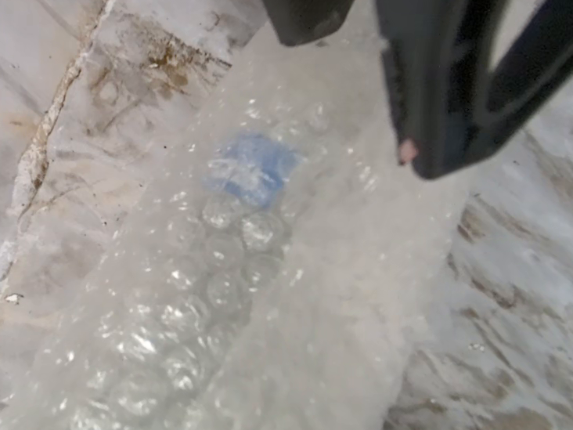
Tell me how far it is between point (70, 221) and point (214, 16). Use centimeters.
It's about 11.6 centimeters.
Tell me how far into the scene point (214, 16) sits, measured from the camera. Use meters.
It's 0.242 meters away.
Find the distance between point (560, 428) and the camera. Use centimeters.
22.1 centimeters or so.
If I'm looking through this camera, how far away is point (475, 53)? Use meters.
The depth is 0.079 meters.
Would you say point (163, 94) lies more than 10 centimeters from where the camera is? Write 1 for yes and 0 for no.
1
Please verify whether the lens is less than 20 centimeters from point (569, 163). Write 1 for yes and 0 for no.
0
